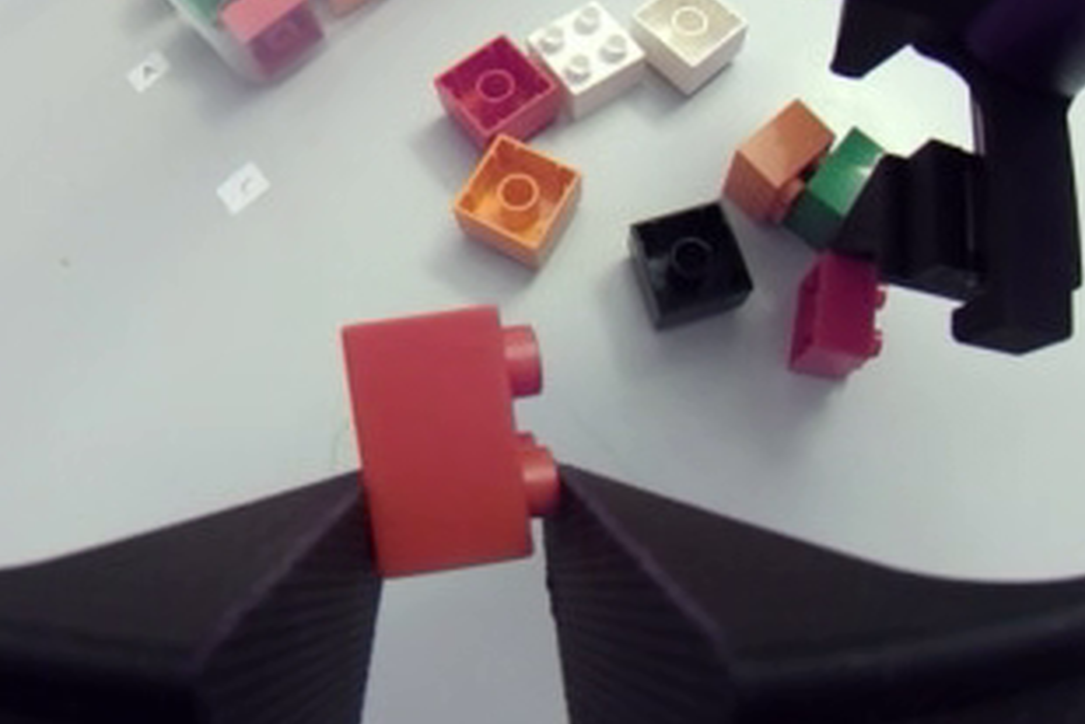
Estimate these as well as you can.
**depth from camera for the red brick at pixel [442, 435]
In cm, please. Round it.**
9 centimeters

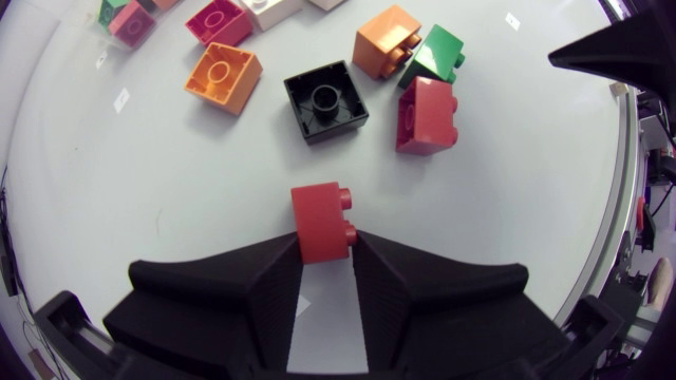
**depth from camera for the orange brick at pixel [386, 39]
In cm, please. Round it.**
10 centimeters

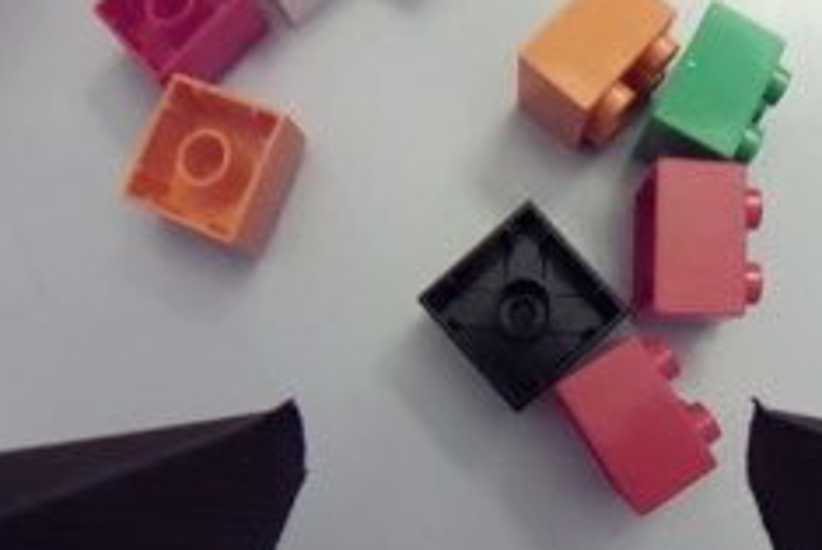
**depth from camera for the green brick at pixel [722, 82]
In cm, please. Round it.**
16 centimeters

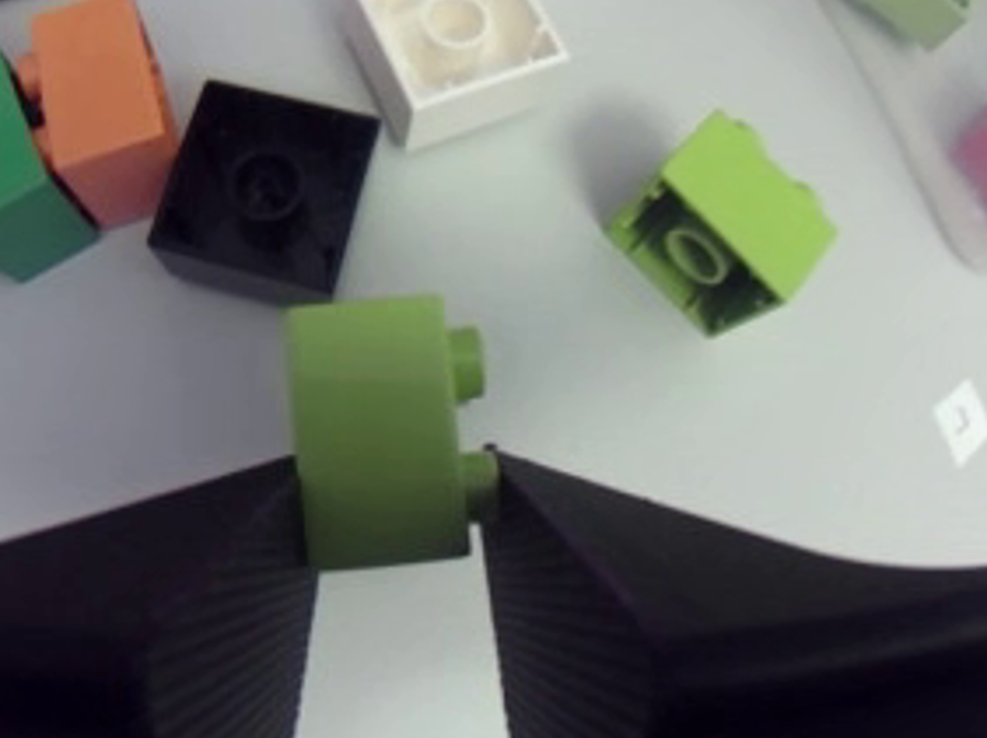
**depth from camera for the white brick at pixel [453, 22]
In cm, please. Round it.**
15 centimeters

